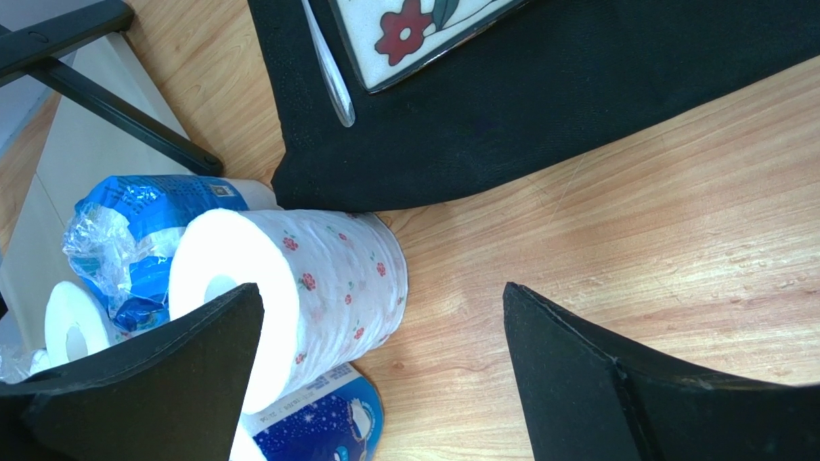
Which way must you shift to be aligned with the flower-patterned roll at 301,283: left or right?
Left

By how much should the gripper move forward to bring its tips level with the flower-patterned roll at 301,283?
3.9 cm

